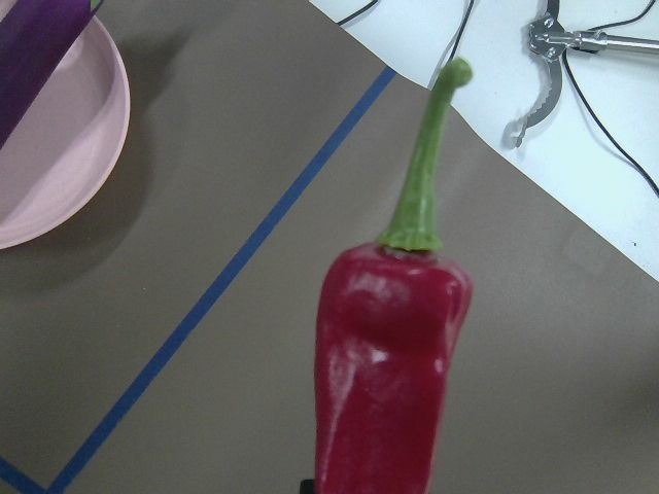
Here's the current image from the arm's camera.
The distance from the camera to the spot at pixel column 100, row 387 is 32.6cm.
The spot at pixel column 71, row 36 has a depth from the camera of 31.8cm.
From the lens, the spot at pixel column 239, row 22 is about 37.0cm away.
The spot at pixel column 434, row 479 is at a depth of 34.8cm.
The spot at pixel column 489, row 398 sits 36.2cm from the camera.
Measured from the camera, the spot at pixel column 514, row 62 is 51.5cm away.
